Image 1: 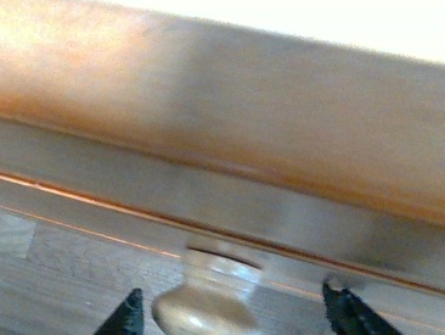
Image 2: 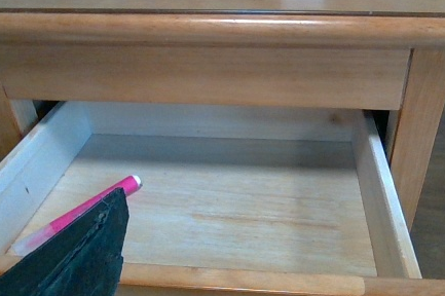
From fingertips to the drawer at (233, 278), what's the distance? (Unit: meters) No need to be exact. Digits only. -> 0.15
